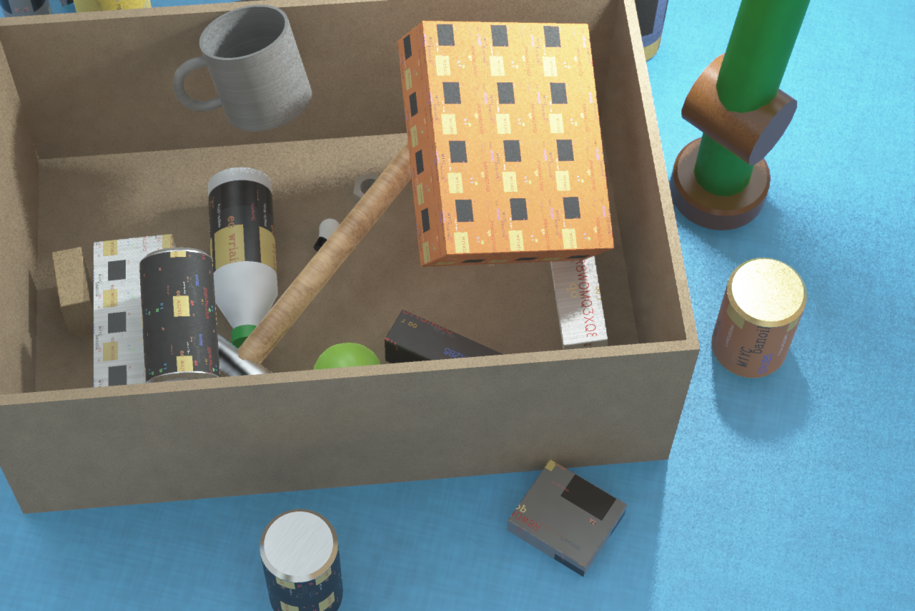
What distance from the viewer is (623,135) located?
1740 millimetres

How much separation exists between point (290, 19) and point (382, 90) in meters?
0.147

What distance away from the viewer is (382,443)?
1595 mm

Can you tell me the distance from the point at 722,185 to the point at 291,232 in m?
0.432

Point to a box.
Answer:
(74, 290)

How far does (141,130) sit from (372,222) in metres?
0.276

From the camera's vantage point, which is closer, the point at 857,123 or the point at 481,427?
the point at 481,427

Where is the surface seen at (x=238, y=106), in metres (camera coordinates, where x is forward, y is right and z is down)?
(1.644, -0.201, -0.182)

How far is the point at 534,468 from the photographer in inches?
65.99

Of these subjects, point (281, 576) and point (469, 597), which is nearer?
point (281, 576)

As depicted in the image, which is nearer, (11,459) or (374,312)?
(11,459)

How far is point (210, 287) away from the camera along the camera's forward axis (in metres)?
1.615

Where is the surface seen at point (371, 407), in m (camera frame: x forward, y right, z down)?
(1.531, -0.073, 0.087)

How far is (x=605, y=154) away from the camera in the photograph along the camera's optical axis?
185.5 cm

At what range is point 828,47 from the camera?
193.3cm

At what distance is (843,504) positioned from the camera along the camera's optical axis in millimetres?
1670

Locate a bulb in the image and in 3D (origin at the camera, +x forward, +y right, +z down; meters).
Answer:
[325,232], at (1.780, -0.131, -0.073)

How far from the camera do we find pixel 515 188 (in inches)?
62.57

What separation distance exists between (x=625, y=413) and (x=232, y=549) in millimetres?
378
